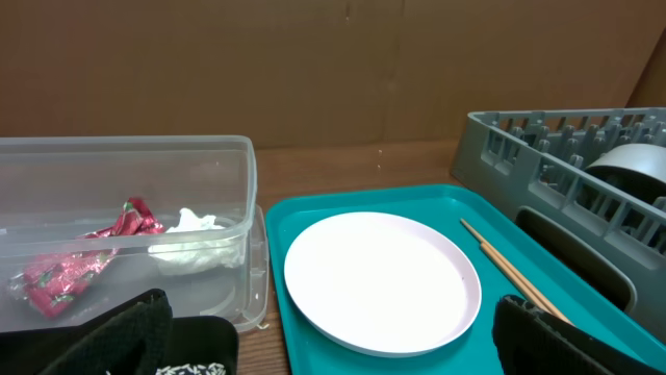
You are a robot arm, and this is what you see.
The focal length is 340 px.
Query: How far is the red snack wrapper @ [73, 265] from where the fingertips are in centimeters? Format: JSON
Result: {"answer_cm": 21.3}
Query: I want to know the distance between the gripper fingertips and the plate @ [382, 282]. Give it in centimeters. Format: JSON
Result: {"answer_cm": 24.9}
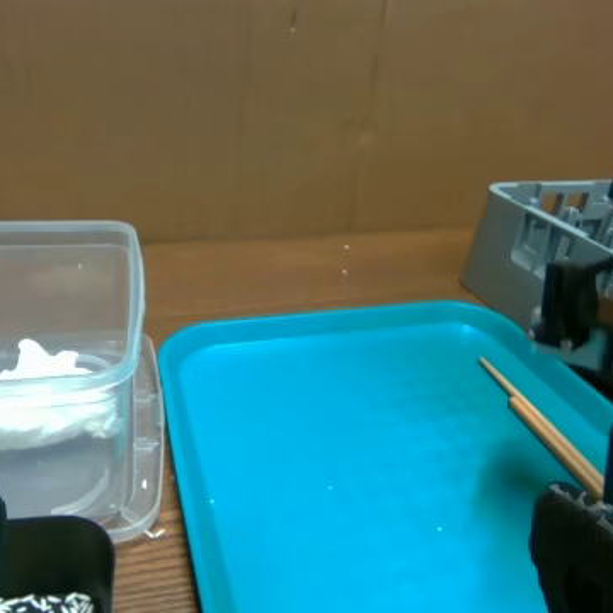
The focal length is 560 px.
Query: How far is the white tissue @ [24, 423] from where the fingertips are in centimeters? Format: JSON
Result: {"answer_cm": 18.6}
Query: I want to know the distance between the gripper fingertips and the tray @ [365, 469]. Give it in centimeters. Format: JSON
Result: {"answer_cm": 25.7}
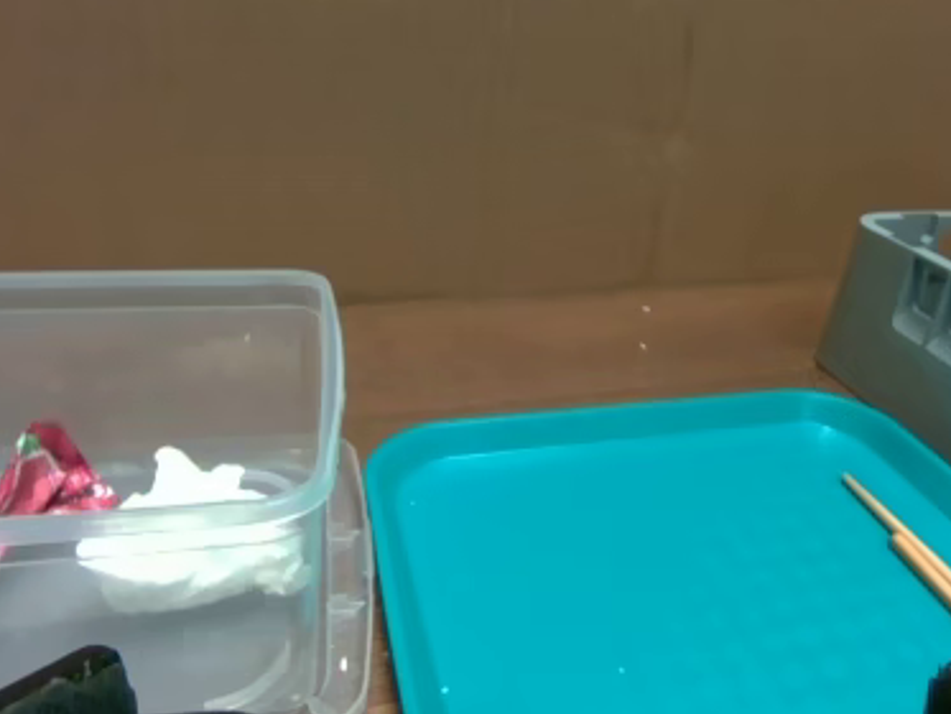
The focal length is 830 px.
Query: How far is the tray @ [674, 641] from where the fingertips are in centimeters? Format: JSON
Result: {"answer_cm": 25.7}
Query: I want to know the distance between the gripper fingertips and the white tissue @ [164, 572]. Give it in centimeters. Format: JSON
Result: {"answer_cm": 19.2}
